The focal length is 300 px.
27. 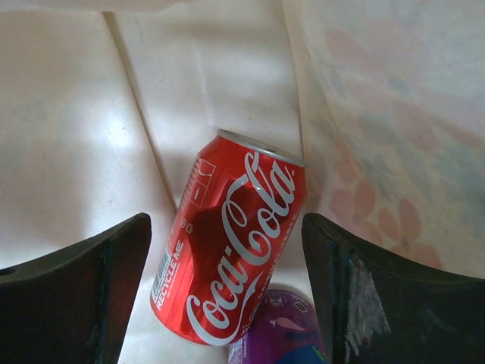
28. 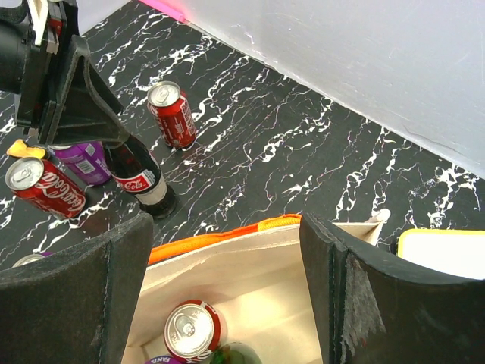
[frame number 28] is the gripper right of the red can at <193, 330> Yes
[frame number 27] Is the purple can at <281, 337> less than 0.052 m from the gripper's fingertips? No
